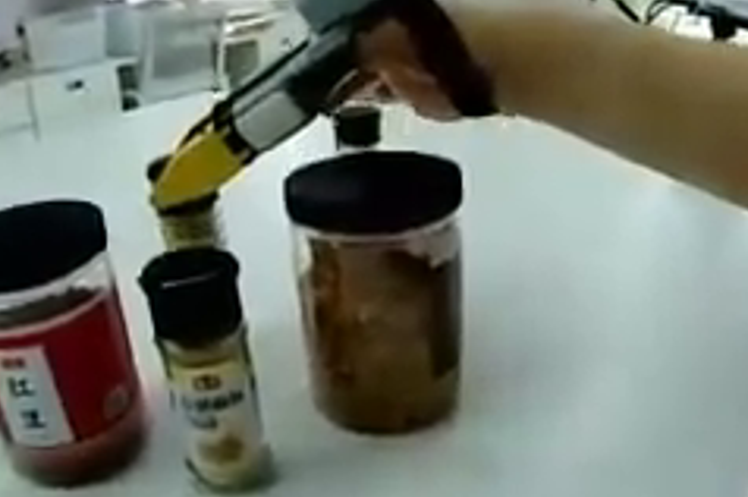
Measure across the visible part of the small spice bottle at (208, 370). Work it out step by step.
True size ≈ 3.4 cm
Edge pixels: (168, 378), (248, 363)
Apparent size = sqrt((248 - 168)^2 + (378 - 363)^2) = 81 px
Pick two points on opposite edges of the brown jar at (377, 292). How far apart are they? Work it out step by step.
True size ≈ 7.5 cm
Edge pixels: (300, 292), (460, 292)
Apparent size = 460 - 300 = 160 px
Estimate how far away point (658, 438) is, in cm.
28.6
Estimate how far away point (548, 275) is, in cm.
46.7
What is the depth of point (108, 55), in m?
2.720
